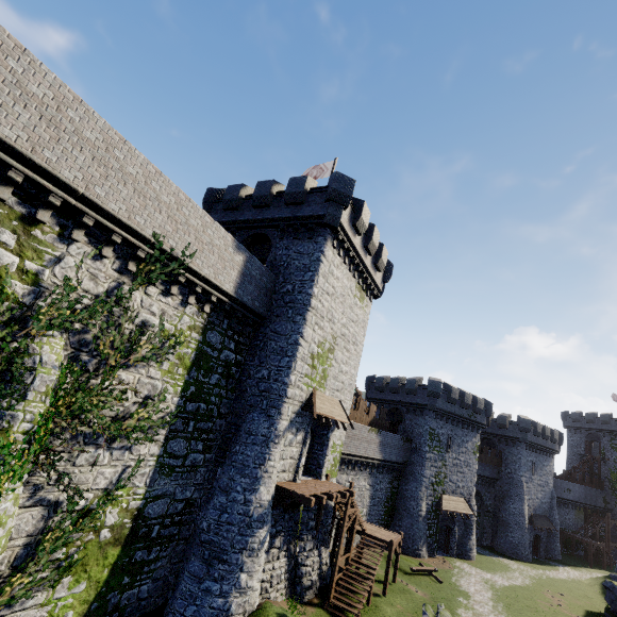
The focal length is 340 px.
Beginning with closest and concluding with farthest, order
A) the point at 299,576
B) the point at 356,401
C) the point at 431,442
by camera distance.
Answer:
the point at 299,576, the point at 356,401, the point at 431,442

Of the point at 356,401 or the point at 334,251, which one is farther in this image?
the point at 356,401

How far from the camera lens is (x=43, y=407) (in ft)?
32.8

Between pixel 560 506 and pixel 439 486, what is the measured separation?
31.9 m

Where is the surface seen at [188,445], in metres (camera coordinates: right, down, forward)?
(-5.45, 6.24, 15.57)

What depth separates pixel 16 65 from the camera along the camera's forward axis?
9.06 metres

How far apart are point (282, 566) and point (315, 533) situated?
320cm

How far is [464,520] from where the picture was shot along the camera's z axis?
36920mm

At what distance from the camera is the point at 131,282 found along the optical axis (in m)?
12.7

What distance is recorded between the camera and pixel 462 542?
36093mm

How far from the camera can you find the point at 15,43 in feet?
29.6

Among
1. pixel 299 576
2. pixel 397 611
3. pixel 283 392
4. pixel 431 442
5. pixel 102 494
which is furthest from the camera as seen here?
pixel 431 442

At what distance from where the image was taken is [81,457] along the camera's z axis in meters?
11.5

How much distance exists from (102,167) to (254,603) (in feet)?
59.0

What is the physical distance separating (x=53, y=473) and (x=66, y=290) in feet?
19.0

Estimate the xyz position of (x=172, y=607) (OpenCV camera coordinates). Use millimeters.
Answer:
(-5521, 12203, 13816)

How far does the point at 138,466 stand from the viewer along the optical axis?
13.2 metres

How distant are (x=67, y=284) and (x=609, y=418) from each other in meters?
81.0

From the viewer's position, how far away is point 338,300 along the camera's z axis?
2169cm

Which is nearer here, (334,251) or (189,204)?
(189,204)

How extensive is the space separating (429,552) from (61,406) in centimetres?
3714

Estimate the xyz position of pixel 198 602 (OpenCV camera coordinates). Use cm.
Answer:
(-441, 1180, 1358)

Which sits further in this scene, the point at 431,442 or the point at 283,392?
the point at 431,442
